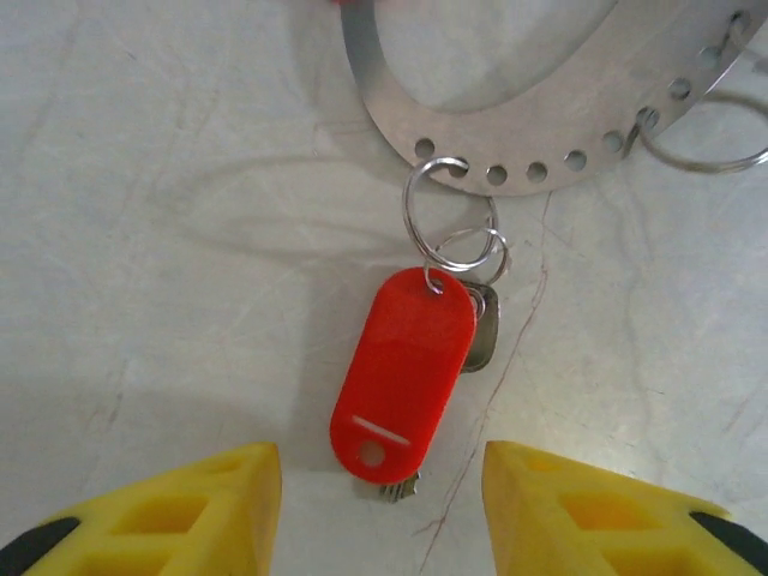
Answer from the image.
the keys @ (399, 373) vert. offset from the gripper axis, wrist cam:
up: 0.5 inches
